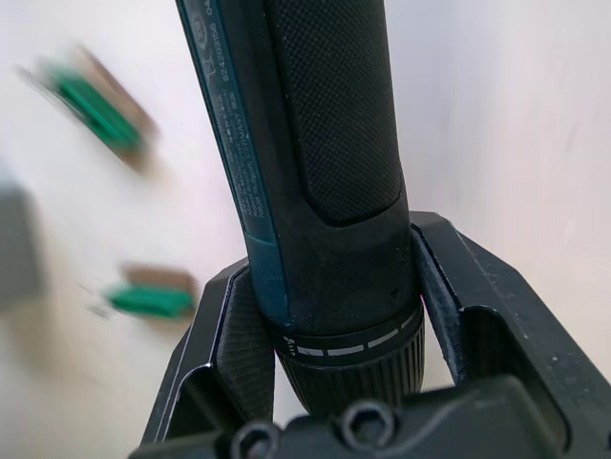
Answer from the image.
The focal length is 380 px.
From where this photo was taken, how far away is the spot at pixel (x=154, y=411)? It's roughly 6.0 centimeters from the lens.
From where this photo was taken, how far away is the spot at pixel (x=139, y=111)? It's roughly 15.7 centimeters from the lens.
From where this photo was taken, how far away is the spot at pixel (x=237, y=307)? It's roughly 7.5 centimeters from the lens.
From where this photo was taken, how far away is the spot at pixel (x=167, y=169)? It's roughly 16.0 centimeters from the lens.
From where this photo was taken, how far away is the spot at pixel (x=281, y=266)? It's roughly 7.0 centimeters from the lens.
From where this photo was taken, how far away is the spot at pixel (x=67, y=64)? It's roughly 16.1 centimeters from the lens.
